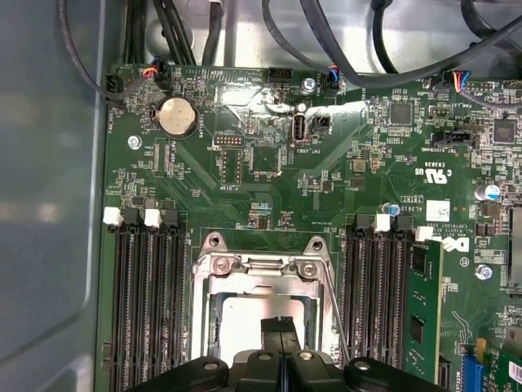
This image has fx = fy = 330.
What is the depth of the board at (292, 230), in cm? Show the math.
Physical size: about 21.5 cm
Edges: (109, 228), (510, 233)
Apparent size = sqrt((510 - 109)^2 + (233 - 228)^2) = 401 px
Distance from the camera = focal length * physical size / apparent size = 330 * 21.5 / 401 = 17.7 cm
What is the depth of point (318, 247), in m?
0.176
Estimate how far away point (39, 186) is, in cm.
13.1
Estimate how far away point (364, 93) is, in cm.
17.8
